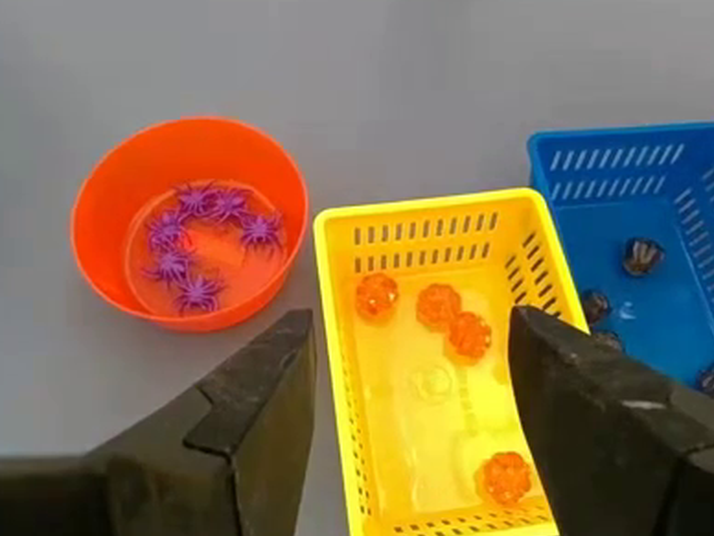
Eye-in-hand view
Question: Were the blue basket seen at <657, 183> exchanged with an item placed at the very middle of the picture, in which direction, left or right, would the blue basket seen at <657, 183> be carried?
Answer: left

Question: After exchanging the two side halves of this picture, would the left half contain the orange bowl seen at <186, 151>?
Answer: no

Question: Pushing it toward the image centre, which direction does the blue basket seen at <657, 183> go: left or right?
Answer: left

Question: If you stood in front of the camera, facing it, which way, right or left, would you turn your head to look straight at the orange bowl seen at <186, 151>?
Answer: right

